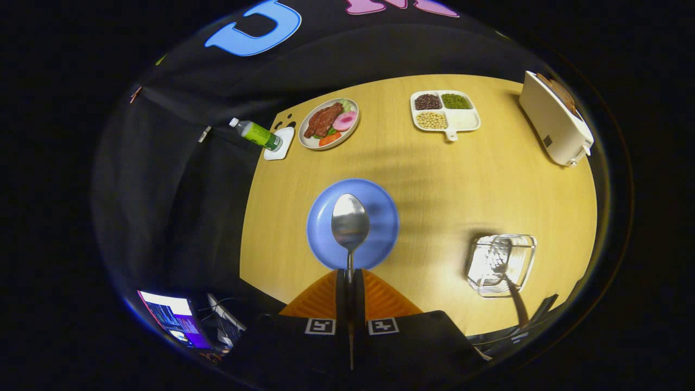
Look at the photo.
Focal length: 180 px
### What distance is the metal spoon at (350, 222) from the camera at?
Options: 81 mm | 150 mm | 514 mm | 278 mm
150 mm

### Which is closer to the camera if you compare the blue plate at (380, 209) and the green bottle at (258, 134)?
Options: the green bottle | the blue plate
the blue plate

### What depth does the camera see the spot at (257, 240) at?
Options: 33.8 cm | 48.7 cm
48.7 cm

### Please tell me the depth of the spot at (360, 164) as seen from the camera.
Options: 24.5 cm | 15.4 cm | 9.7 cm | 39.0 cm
39.0 cm

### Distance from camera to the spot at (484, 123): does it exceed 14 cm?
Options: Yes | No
Yes

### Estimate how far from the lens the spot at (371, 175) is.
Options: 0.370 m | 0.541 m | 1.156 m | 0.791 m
0.370 m

